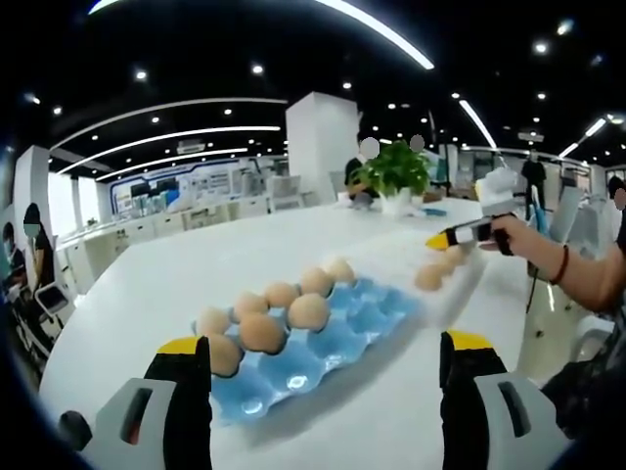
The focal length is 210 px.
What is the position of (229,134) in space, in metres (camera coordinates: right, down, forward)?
(-2.823, -3.239, 5.367)

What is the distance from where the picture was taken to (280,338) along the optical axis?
0.17 metres

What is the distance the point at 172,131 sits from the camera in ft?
12.28

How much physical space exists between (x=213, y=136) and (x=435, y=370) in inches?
272.59

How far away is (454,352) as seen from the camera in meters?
0.07

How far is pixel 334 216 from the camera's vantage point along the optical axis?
3.240ft

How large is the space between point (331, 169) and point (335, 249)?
132.36 inches

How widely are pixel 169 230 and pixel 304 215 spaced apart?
6.808ft

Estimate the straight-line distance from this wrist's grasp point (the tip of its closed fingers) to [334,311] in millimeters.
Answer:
89

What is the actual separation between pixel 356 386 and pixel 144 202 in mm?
6236

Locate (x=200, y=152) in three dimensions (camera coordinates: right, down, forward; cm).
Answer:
(-386.7, -279.9, 540.2)

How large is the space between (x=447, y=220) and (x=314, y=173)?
10.190 feet

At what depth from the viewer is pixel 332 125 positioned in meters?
3.46

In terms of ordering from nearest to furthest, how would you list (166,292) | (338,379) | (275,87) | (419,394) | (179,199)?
(419,394)
(338,379)
(166,292)
(179,199)
(275,87)

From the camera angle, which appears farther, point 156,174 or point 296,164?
point 156,174

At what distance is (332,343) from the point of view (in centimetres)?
18.2

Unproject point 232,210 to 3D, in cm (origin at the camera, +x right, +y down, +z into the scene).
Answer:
(-128.1, -43.2, 279.2)

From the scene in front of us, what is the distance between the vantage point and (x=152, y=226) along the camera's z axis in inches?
76.85

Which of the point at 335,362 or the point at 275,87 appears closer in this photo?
the point at 335,362

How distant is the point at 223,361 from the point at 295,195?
3.28 meters

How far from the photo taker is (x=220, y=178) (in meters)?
6.09

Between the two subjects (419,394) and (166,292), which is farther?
(166,292)

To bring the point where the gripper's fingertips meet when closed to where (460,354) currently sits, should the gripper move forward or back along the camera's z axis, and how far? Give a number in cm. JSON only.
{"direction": "back", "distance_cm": 5.7}

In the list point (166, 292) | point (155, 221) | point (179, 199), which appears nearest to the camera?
point (166, 292)

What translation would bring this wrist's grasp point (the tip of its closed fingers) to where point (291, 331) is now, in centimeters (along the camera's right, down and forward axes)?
(-2.5, 3.6, 5.8)

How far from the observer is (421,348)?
187mm

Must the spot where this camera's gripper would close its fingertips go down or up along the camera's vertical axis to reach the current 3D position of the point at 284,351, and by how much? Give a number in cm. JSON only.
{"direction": "down", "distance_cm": 4.8}
